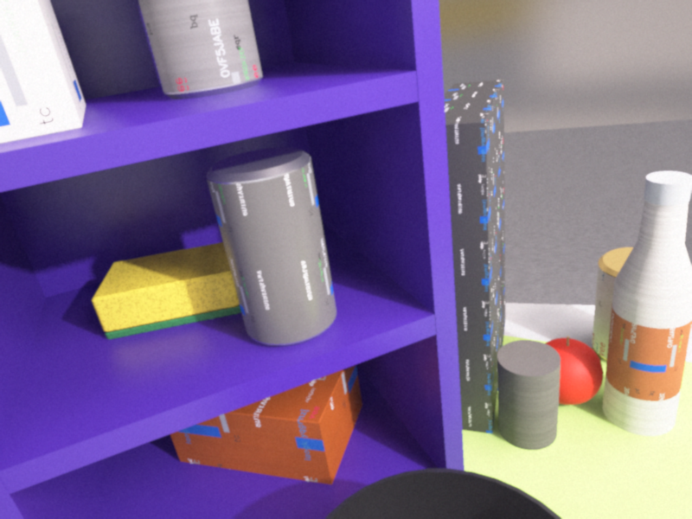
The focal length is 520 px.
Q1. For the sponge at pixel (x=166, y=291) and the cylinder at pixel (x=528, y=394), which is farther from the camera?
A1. cylinder

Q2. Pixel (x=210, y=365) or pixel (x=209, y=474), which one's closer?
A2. pixel (x=210, y=365)

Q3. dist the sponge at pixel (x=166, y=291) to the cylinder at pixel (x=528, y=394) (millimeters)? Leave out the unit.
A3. 308

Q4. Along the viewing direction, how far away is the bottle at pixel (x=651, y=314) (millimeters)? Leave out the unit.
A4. 412

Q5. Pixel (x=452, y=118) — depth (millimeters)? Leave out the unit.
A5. 388

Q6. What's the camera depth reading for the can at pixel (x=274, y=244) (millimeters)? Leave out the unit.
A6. 314

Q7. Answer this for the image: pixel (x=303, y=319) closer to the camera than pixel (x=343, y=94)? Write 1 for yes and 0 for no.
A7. 0

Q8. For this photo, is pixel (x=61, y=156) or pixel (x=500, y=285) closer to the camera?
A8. pixel (x=61, y=156)

